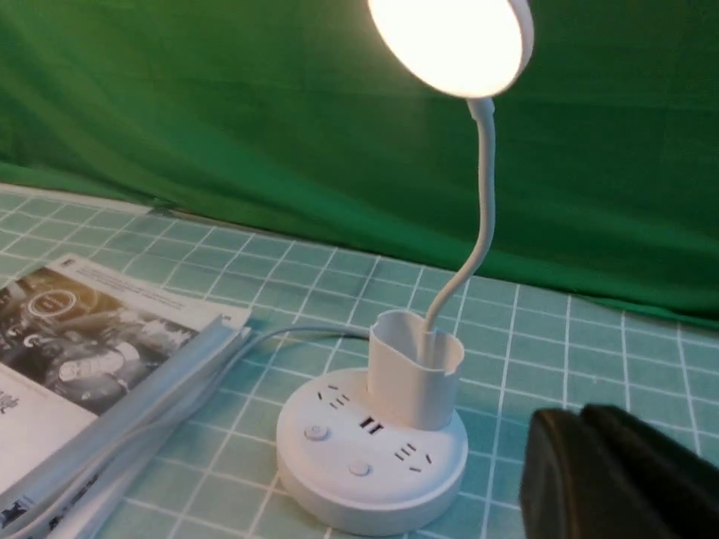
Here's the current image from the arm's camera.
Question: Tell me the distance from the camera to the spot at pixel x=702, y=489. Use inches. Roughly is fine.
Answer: 4

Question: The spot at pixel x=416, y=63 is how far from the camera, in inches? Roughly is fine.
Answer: 13

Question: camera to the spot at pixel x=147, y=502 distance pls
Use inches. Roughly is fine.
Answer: 18

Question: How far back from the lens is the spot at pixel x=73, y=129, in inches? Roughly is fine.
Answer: 31

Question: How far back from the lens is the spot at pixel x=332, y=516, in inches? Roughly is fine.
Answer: 17

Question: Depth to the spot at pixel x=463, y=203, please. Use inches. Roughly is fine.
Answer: 27

